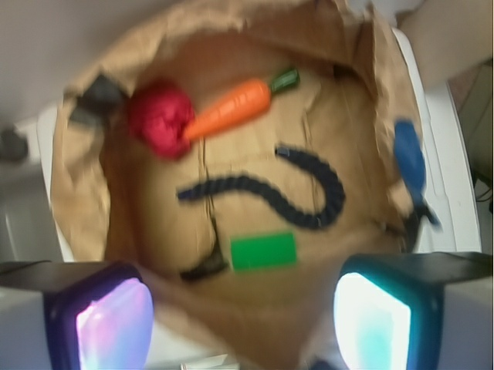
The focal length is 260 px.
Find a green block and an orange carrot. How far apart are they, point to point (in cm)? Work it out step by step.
Green block: at (273, 250), depth ≈ 24.4 cm
Orange carrot: at (249, 99), depth ≈ 23.9 cm
Difference across the image ≈ 14.5 cm
Depth difference = 24.4 - 23.9 = 0.5 cm
Straight-line distance = sqrt(difference across the image^2 + depth difference^2) = sqrt(14.5^2 + 0.5^2) = 14.5 cm
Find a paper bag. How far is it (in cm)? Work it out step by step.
Pixel: (100, 219)
Opposite edges: (54, 154), (409, 197)
Apparent size = sqrt((409 - 54)^2 + (197 - 154)^2) = 358 px
Physical size ≈ 22.2 cm
Distance = focal length * physical size / apparent size = 260 * 22.2 / 358 = 16.1 cm
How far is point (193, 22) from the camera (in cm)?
16.4
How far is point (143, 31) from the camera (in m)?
0.164
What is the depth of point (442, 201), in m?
0.262
